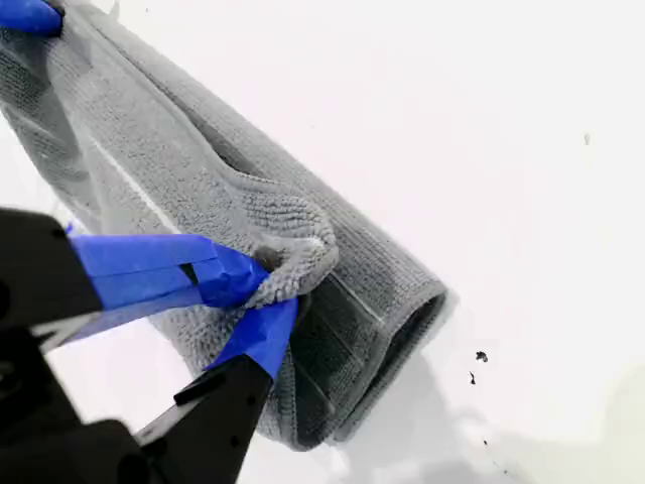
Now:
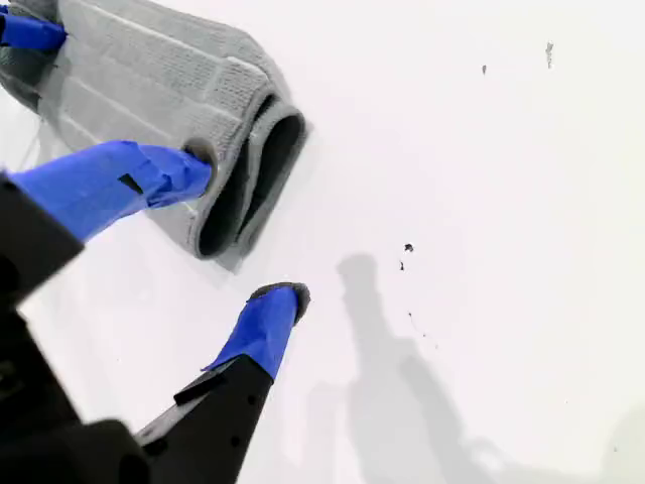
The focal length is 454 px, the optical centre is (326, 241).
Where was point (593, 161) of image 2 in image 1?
out of view
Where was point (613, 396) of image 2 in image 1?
out of view
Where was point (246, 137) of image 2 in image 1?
moved
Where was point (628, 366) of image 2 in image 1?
out of view
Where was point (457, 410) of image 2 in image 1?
out of view
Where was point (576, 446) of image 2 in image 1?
out of view
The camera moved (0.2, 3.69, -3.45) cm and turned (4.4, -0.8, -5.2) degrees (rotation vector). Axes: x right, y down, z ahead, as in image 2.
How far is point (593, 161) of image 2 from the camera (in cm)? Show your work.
In image 1: out of view, so can't triangulate
Depth by eye ~ 15.3 cm
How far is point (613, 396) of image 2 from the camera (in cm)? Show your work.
In image 1: out of view, so can't triangulate
Depth by eye ~ 15.3 cm
